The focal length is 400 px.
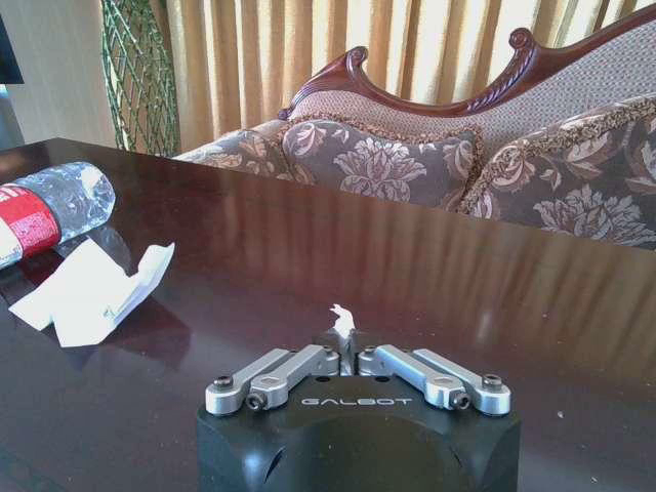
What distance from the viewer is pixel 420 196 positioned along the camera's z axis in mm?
1338

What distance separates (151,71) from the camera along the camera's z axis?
177.5 cm

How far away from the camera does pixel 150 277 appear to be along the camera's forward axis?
26.7cm

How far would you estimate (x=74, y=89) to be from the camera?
237.8cm

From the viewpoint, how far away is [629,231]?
1094 millimetres

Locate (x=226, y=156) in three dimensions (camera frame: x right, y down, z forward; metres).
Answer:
(-0.325, -0.307, 1.332)

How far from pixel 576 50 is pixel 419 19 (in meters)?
0.802

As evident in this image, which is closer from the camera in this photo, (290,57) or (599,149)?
(599,149)

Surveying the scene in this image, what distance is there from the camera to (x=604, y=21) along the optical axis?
5.237ft

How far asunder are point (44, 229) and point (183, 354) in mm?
176

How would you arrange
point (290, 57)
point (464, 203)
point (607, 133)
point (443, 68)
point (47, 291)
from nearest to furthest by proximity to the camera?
point (47, 291), point (607, 133), point (464, 203), point (443, 68), point (290, 57)

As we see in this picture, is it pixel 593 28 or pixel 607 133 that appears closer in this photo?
pixel 607 133

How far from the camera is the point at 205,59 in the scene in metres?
2.367

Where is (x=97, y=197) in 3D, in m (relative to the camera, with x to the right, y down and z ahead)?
(-0.205, -0.047, 0.362)

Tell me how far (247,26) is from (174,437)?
94.33 inches

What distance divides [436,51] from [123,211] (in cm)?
184.1

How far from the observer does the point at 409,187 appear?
1.346 m

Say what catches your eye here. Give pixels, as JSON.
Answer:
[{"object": "white scrap", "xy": [340, 319]}]
